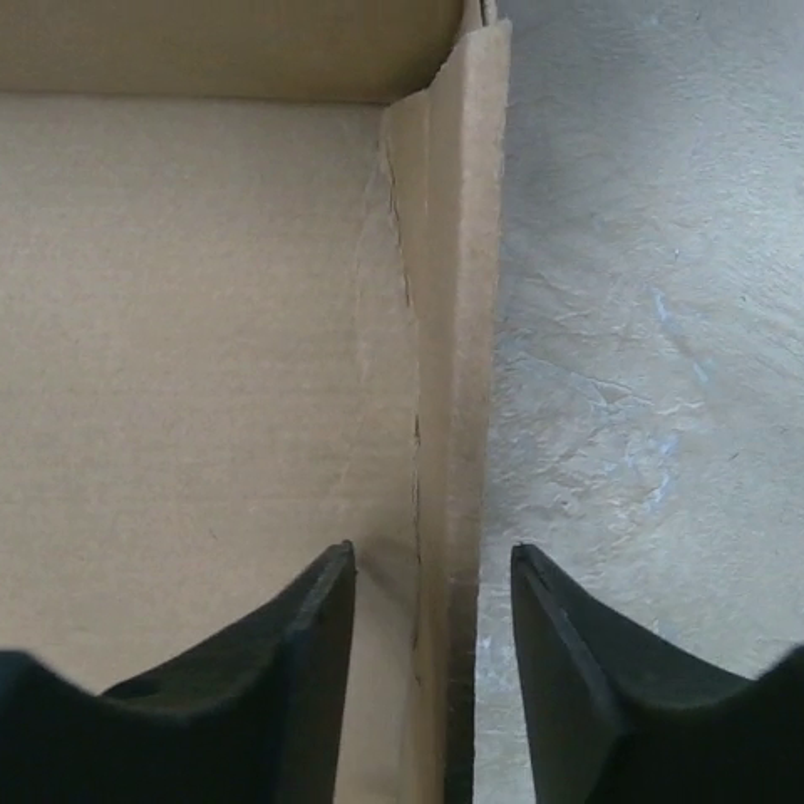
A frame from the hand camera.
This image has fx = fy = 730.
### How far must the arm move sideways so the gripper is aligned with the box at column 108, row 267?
Left by 63 millimeters

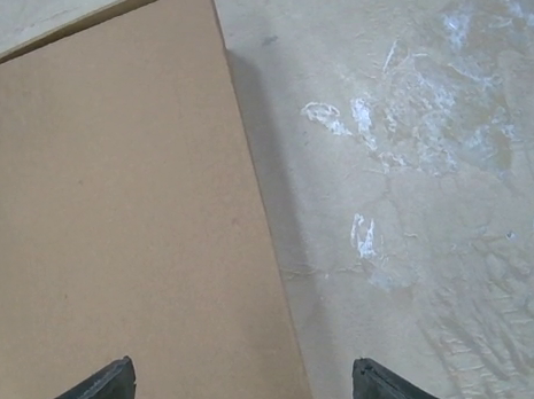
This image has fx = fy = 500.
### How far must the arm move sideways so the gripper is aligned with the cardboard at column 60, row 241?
Left by 92 millimeters

